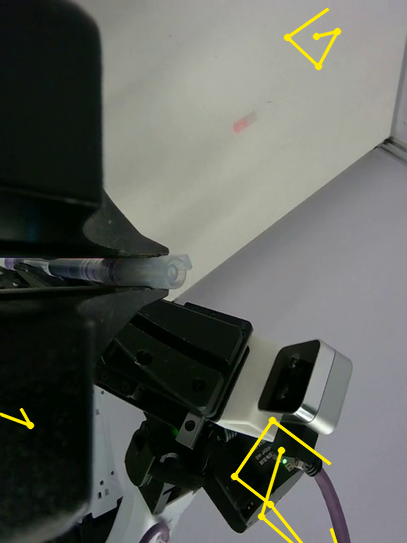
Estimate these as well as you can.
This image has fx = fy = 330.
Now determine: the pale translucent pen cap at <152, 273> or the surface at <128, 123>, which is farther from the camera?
the surface at <128, 123>

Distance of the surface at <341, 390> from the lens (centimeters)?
roughly 16.3 cm

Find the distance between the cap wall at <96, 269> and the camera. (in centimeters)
roughly 13.9 cm

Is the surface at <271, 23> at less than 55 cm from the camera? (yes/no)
yes

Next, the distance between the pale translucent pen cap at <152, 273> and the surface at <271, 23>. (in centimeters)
roughly 45.3 cm

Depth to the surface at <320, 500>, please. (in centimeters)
roughly 57.7 cm

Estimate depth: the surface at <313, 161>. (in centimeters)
roughly 67.1 cm

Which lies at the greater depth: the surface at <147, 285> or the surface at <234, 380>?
the surface at <234, 380>

